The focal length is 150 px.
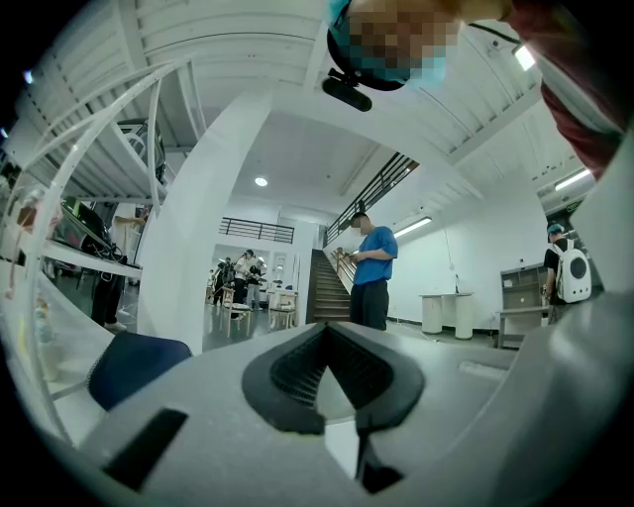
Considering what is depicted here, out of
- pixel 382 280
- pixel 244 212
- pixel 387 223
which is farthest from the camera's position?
pixel 244 212

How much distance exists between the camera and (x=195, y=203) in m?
0.510

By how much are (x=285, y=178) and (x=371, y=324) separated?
6196 millimetres

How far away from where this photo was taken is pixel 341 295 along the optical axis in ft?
11.364

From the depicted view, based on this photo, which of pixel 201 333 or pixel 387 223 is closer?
pixel 201 333

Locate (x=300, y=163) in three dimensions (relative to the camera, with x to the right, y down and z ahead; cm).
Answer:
(-72.0, -323.3, 508.3)

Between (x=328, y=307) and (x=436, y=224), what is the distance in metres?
3.033

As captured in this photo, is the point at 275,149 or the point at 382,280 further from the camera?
the point at 275,149

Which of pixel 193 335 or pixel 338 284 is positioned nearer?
pixel 193 335

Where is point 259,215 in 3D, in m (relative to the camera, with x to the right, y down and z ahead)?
(-2.709, -1.574, 6.288)

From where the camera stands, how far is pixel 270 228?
633.8 cm

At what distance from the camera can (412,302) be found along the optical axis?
316.7 centimetres

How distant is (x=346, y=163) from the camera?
5.015 metres

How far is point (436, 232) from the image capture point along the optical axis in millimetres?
2846

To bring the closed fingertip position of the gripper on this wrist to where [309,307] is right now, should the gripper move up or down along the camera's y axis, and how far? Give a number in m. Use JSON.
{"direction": "down", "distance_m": 0.883}

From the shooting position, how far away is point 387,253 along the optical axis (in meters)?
1.164

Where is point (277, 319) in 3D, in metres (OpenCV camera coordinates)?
(-0.786, 1.285, 2.594)

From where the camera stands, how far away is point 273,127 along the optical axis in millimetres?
3637

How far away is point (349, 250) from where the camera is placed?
518.4 cm

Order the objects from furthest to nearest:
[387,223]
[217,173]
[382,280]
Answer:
1. [387,223]
2. [382,280]
3. [217,173]

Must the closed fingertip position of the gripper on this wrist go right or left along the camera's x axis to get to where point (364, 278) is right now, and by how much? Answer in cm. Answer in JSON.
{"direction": "right", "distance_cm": 38.2}

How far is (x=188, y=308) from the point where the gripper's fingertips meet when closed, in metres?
0.683

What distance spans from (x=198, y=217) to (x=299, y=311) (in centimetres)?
229.1

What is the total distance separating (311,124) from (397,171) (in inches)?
110.77

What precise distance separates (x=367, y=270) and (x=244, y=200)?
6747 millimetres

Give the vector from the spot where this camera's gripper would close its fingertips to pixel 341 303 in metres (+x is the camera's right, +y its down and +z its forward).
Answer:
(0.460, 1.114, 3.065)

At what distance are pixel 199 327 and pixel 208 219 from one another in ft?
1.701
